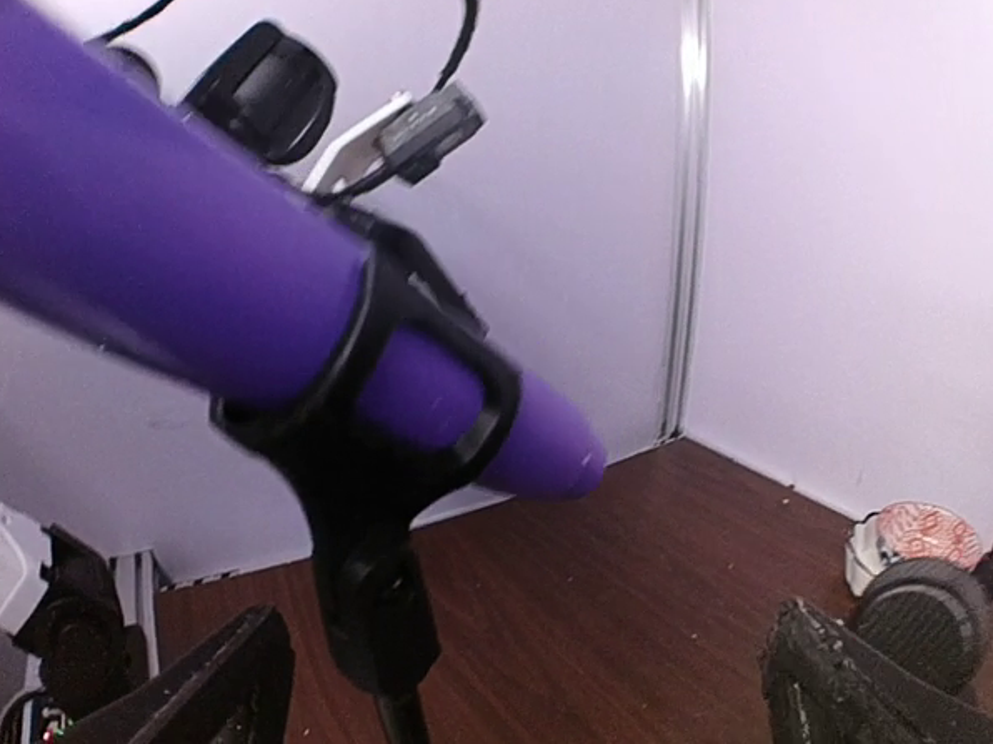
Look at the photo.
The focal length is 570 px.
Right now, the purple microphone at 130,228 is 92 millimetres from the gripper tips.
